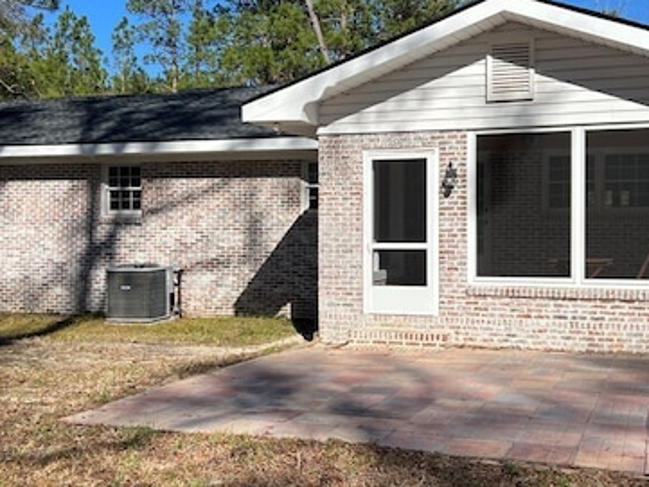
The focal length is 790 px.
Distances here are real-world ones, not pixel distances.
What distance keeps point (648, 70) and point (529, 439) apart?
177 inches

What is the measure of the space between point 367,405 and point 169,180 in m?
7.80

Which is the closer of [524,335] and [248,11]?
[524,335]

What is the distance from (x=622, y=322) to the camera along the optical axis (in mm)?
7981

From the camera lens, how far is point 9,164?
1389 centimetres

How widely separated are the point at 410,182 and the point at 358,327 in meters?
1.80

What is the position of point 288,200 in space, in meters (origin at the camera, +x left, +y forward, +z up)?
(0.54, 12.29, 0.67)

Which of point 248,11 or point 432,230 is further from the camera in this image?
point 248,11

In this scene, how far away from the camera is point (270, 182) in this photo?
12.4 metres

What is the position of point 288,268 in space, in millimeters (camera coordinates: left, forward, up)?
(544, 12310, -389)

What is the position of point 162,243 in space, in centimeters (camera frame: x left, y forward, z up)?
(262, 1311, 0)

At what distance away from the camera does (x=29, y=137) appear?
1374 centimetres

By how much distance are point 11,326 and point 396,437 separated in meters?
8.78

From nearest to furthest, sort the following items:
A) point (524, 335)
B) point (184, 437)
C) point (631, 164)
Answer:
point (184, 437) < point (524, 335) < point (631, 164)

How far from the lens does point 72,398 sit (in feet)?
22.1

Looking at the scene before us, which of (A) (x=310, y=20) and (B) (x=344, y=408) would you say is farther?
(A) (x=310, y=20)

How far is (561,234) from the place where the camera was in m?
13.0

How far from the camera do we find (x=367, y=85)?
9.00 m

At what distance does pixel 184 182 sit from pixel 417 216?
521 cm

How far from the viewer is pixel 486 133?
844cm

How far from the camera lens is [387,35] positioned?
2510 cm

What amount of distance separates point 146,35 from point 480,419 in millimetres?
30651

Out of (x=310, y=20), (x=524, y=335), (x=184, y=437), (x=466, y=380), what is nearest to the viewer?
(x=184, y=437)
